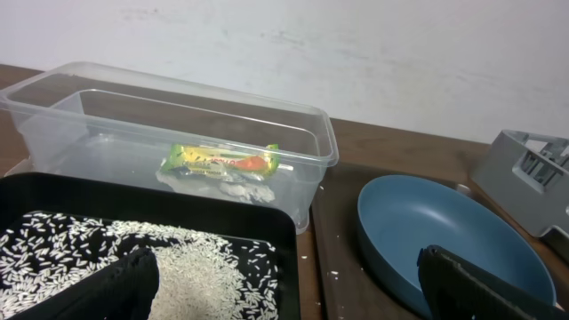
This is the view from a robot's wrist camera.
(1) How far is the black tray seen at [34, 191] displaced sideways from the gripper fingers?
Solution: The side offset from the fingertips to the black tray seen at [34, 191] works out to 23.8cm to the left.
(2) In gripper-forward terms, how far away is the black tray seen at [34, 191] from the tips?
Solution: The along-axis distance from the fingertips to the black tray seen at [34, 191] works out to 15.8cm.
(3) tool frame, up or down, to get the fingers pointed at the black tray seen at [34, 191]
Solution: In gripper coordinates, pointing straight at the black tray seen at [34, 191] requires the gripper to move down.
